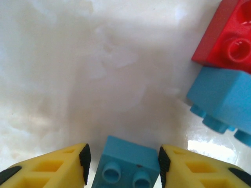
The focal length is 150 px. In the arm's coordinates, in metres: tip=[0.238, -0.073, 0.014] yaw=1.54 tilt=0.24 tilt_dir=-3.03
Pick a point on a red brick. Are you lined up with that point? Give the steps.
Red brick: pixel (231, 43)
Spot straight below the gripper: (124, 151)
Error right in the picture ≈ 0.042 m
Error up in the picture ≈ 0.061 m
Picture right, in the arm's axes = (cos(yaw), sin(yaw)) = (cos(1.54), sin(1.54)) = (0.031, 1.000)
Picture up, in the arm's axes = (-sin(yaw), cos(yaw)) = (-1.000, 0.031)
Move = error right · picture right + error up · picture up = 0.042 · (0.031, 1.000) + 0.061 · (-1.000, 0.031) = (-0.060, 0.044) m
Goal = tip + move = (0.238, -0.073) + (-0.060, 0.044) = (0.178, -0.029) m
Distance to move = √((-0.060)² + 0.044²) = 0.074 m
Lined up (within 0.02 m)? 0.074 ≥ 0.02, so no
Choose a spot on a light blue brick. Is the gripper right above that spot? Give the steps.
Light blue brick: pixel (127, 162)
Spot straight below the gripper: (124, 151)
Error right in the picture ≈ 0.003 m
Error up in the picture ≈ 0.003 m
Picture right, in the arm's axes = (cos(yaw), sin(yaw)) = (cos(1.54), sin(1.54)) = (0.031, 1.000)
Picture up, in the arm's axes = (-sin(yaw), cos(yaw)) = (-1.000, 0.031)
Move = error right · picture right + error up · picture up = 0.003 · (0.031, 1.000) + 0.003 · (-1.000, 0.031) = (-0.003, 0.003) m
Goal = tip + move = (0.238, -0.073) + (-0.003, 0.003) = (0.235, -0.070) m
Distance to move = √((-0.003)² + 0.003²) = 0.004 m
Lined up (within 0.02 m)? 0.004 < 0.02, so yes
